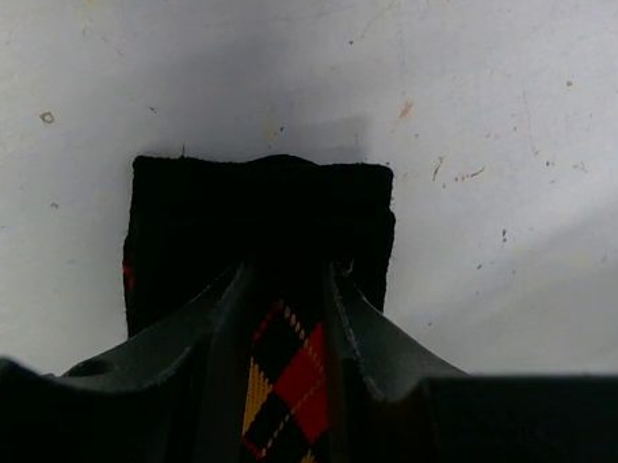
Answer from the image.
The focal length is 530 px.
The distance from the camera to the spot at 401,37 is 15.7 cm.
The spot at 113,318 has a depth from the camera of 15.7 cm.
The camera's distance to the spot at 458,249 comes out to 20.8 cm.
A string stretched from the spot at 68,341 to the spot at 113,318 would measure 1.4 cm.
Looking through the camera, the spot at 540,301 is about 24.8 cm away.
